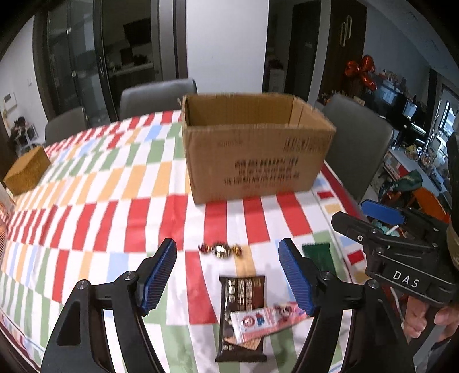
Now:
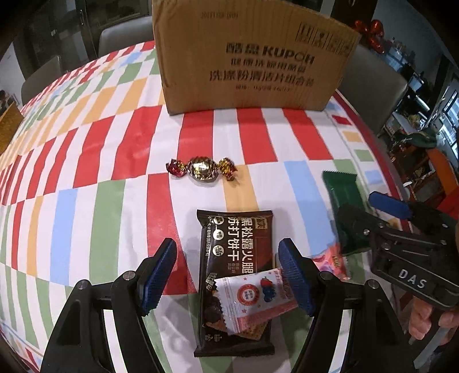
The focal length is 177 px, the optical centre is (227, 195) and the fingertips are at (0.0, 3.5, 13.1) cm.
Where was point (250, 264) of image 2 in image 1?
[250, 305]
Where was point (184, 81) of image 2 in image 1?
[207, 185]
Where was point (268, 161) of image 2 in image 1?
[264, 240]
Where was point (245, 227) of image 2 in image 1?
[247, 285]
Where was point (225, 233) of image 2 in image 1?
[235, 288]
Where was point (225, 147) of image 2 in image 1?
[235, 233]
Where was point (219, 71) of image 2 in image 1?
[230, 178]
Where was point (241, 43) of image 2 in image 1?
[245, 160]
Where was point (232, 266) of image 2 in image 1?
[240, 306]
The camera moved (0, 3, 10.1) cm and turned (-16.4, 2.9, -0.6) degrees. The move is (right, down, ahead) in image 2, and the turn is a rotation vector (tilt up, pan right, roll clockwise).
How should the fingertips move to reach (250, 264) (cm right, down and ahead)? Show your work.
Same point in image 1: (250, 305)
Lens distortion: too large to triangulate
Depth ~ 12.0 cm
Right of the camera ~ 1.6 cm
Down from the camera ~ 5.0 cm
From the fingertips = (right, down, depth) - fingertips = (1.6, 5.0, 12.0) - (0.0, 3.5, 13.1) = (1.6, 1.5, -1.1) cm
Between the fingers? maybe
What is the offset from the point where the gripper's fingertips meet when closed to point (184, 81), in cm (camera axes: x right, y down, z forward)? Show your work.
Same point in image 1: (207, 185)
Lens distortion: too large to triangulate
Depth ~ 15.7 cm
Right of the camera ~ -4.6 cm
Down from the camera ~ -12.2 cm
From the fingertips = (right, down, depth) - fingertips = (-4.6, -12.2, 15.7) - (0.0, 3.5, 13.1) = (-4.6, -15.7, 2.6) cm
Between the fingers? no
